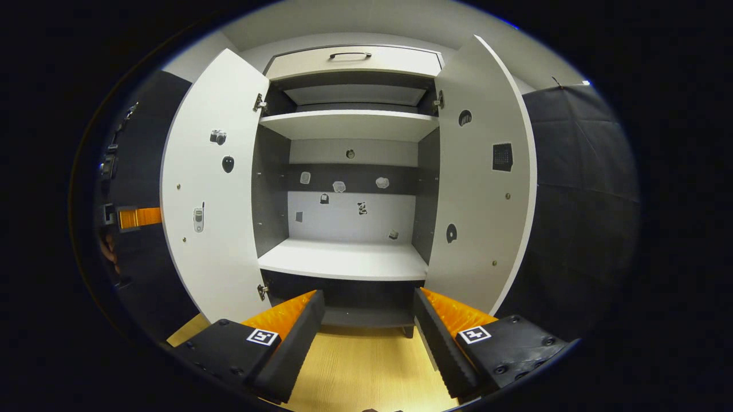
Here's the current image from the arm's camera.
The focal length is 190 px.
range to the shoe cabinet at (349, 171): 67.3 cm
farther one between pixel (335, 199) and pixel (229, 280): pixel (335, 199)
camera range to pixel (433, 282): 37.5 cm
which nearer pixel (257, 156) or pixel (294, 172): pixel (257, 156)
farther from viewpoint pixel (341, 201) vs pixel (436, 226): pixel (341, 201)
